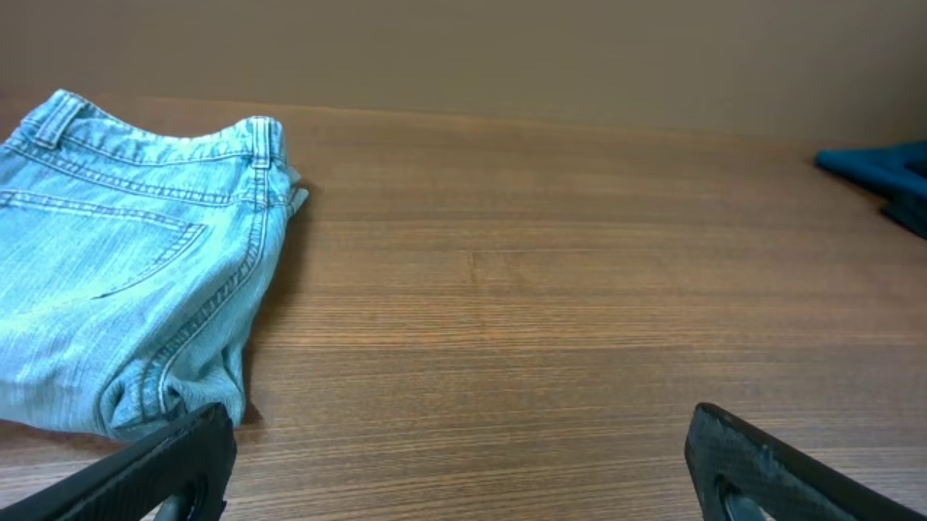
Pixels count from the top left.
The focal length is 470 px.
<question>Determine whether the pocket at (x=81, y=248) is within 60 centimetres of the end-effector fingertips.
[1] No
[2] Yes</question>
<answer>2</answer>
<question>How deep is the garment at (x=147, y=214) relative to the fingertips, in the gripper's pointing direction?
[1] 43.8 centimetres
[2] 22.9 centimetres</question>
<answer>2</answer>
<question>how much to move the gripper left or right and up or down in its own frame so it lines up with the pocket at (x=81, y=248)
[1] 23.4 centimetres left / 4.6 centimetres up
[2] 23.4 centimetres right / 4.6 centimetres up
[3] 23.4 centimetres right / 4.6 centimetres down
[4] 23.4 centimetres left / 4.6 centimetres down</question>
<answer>4</answer>
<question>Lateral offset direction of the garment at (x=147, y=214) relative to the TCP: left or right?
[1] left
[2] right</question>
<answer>1</answer>
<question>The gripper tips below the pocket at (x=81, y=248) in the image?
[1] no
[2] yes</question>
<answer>2</answer>
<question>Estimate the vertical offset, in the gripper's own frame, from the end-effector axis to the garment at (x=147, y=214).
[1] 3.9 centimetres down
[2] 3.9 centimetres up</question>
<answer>1</answer>
